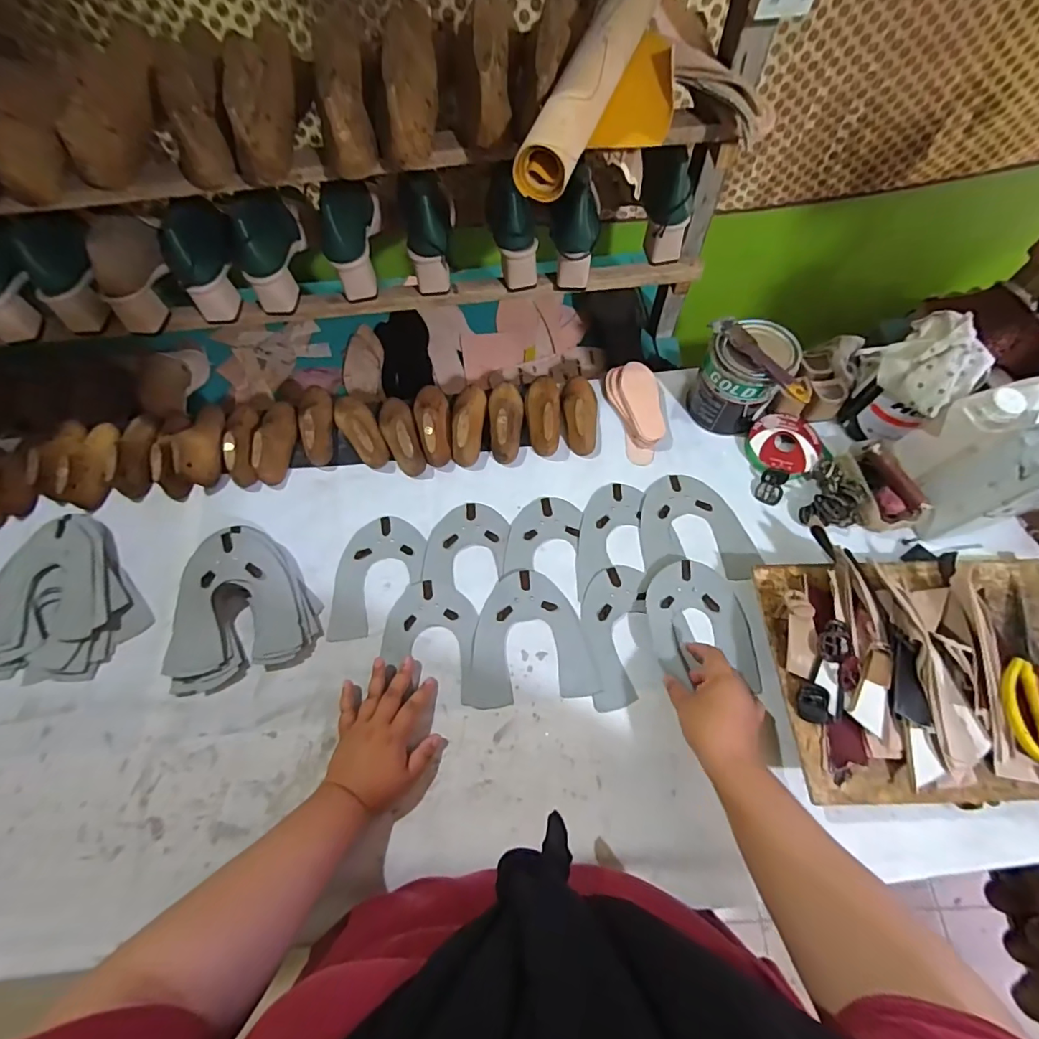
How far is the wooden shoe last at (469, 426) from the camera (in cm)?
71.6
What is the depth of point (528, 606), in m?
0.621
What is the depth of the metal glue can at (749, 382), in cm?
67.9
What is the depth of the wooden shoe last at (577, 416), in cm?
71.8
